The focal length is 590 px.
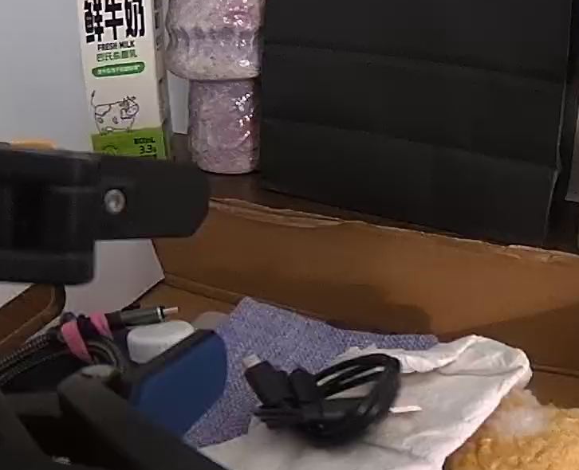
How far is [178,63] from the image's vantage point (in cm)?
52.2

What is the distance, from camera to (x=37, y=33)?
2.769ft

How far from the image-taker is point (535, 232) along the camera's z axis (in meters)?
0.405

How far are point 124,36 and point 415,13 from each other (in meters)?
0.265

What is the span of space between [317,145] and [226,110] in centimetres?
10.6

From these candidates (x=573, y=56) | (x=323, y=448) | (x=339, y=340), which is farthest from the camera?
(x=573, y=56)

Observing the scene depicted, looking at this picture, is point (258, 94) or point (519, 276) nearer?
point (519, 276)

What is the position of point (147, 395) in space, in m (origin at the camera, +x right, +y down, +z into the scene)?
(-0.026, 0.028, 0.101)

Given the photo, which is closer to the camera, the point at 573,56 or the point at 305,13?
the point at 573,56

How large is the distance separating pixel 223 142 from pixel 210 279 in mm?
221

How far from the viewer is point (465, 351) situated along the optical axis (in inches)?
8.02

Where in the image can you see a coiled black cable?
(333, 389)

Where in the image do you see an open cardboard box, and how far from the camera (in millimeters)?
[420, 258], 289 millimeters

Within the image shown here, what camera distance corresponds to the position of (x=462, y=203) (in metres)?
0.434

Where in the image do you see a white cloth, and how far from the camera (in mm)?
(420, 417), 172 mm

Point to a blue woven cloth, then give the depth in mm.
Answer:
[293, 338], 253 mm

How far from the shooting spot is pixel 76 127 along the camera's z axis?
86.1 centimetres

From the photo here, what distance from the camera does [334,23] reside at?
44.4 centimetres

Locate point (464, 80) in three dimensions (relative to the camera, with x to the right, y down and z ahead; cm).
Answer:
(12.3, -11.0, 39.9)

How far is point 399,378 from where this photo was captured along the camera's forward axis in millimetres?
191

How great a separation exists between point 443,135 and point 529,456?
0.980ft
